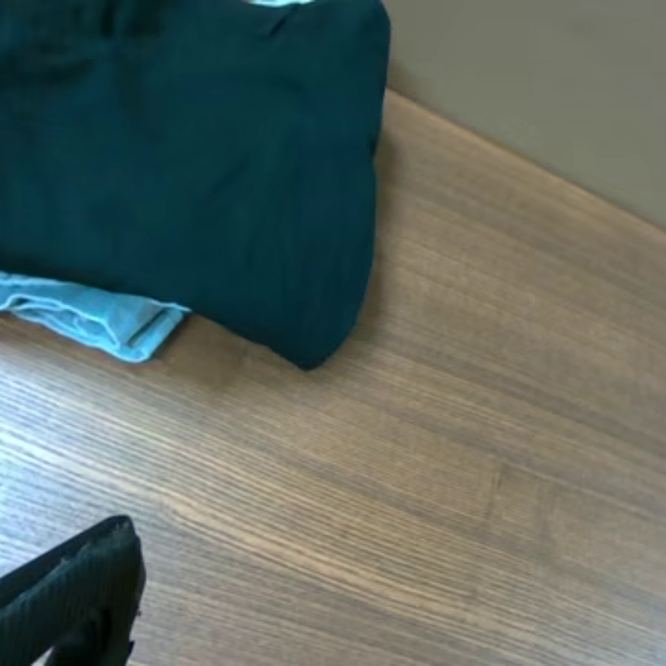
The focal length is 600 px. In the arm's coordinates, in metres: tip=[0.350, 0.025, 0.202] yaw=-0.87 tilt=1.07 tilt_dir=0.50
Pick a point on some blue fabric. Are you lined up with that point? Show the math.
Blue fabric: at (123, 324)
Where the gripper would land if it went straight down: (247, 656)
Offset right in the picture ≈ -0.084 m
Offset up in the picture ≈ 0.135 m
Picture right, in the arm's axes = (cos(yaw), sin(yaw)) = (cos(-0.87), sin(-0.87)) = (0.645, -0.764)
Picture up, in the arm's axes = (-sin(yaw), cos(yaw)) = (0.764, 0.645)
Move = offset right × picture right + offset up × picture up = -0.084 × (0.645, -0.764) + 0.135 × (0.764, 0.645) = (0.049, 0.151) m
New position = tip + move = (0.350, 0.025) + (0.049, 0.151) = (0.399, 0.176) m
Distance to move = √(0.049² + 0.151²) = 0.159 m
Lined up (within 0.02 m)? 0.159 ≥ 0.02, so no
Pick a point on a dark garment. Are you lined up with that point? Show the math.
Dark garment: at (110, 145)
Where the gripper would land if it went straight down: (247, 656)
Offset right in the picture ≈ -0.109 m
Offset up in the picture ≈ 0.214 m
Picture right, in the arm's axes = (cos(yaw), sin(yaw)) = (cos(-0.87), sin(-0.87)) = (0.645, -0.764)
Picture up, in the arm's axes = (-sin(yaw), cos(yaw)) = (0.764, 0.645)
Move = offset right × picture right + offset up × picture up = -0.109 × (0.645, -0.764) + 0.214 × (0.764, 0.645) = (0.093, 0.221) m
New position = tip + move = (0.350, 0.025) + (0.093, 0.221) = (0.443, 0.246) m
Distance to move = √(0.093² + 0.221²) = 0.240 m
Lined up (within 0.02 m)? 0.240 ≥ 0.02, so no
